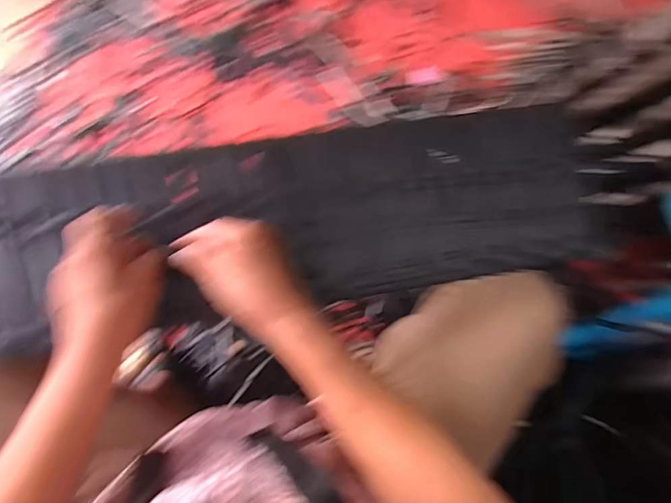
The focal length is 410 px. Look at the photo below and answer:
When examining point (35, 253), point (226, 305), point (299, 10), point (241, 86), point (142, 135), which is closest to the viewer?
point (226, 305)

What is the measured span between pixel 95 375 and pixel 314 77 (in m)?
1.040

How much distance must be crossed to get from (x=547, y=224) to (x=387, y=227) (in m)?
0.196

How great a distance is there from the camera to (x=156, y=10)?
1206 mm

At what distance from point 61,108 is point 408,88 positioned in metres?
0.941

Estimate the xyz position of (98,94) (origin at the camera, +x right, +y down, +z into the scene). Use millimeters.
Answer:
(-648, -427, 1094)

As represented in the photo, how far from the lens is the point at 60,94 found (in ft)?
3.531

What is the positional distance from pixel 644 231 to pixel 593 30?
39.5 cm

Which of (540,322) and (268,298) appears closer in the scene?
(268,298)

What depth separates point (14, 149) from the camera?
0.972 m

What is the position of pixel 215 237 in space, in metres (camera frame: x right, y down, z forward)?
(-0.110, -0.013, 0.372)

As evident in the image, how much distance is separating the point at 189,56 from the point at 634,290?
121.3 cm

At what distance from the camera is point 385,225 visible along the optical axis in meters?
0.441

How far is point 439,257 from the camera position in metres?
0.454

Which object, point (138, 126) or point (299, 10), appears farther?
point (299, 10)

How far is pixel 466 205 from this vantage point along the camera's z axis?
1.504 ft

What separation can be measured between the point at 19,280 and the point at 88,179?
0.393ft

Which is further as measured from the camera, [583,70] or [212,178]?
[583,70]

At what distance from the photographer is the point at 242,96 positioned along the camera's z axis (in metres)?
1.119

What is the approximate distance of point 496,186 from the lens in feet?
1.525

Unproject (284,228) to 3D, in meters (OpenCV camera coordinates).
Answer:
(-0.054, -0.024, 0.430)

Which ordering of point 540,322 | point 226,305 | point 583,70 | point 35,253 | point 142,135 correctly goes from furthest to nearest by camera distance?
point 142,135, point 583,70, point 540,322, point 35,253, point 226,305

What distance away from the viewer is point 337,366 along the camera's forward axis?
33.8 cm
